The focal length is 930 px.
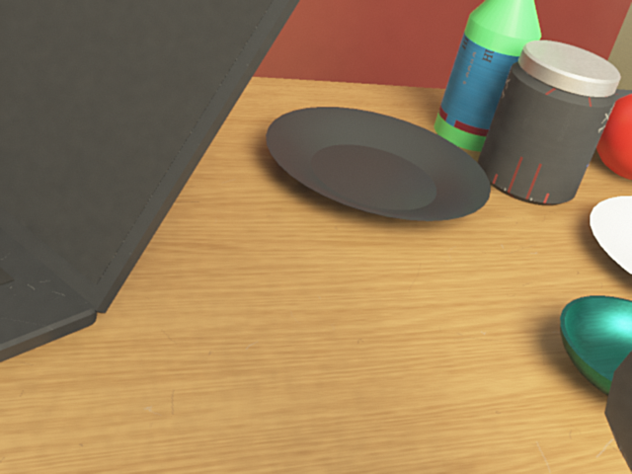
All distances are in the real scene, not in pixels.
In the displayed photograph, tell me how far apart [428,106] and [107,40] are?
0.42 m

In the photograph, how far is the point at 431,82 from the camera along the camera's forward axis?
1212mm

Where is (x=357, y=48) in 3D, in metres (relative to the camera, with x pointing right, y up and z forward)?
(0.052, 0.231, 1.143)

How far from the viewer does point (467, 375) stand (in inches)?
21.30

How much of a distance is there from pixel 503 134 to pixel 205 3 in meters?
0.32

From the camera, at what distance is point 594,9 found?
1.24 meters

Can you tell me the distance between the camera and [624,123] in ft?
2.65

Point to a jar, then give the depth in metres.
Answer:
(548, 122), 0.715 metres

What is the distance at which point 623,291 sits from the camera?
66.8 cm

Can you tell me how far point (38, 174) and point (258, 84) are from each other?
1.104 ft

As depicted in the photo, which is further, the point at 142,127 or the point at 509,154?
the point at 509,154

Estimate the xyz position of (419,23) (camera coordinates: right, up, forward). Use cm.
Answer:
(12.8, 26.6, 115.4)

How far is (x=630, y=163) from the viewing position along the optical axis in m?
0.81

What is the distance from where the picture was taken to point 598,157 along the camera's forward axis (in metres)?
0.88

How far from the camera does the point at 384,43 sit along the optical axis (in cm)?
115.3

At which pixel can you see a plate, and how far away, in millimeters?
[378, 163], 746 millimeters

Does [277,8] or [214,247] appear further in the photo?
[214,247]

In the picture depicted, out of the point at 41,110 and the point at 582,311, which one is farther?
the point at 582,311

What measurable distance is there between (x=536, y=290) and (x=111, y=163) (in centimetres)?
30.5
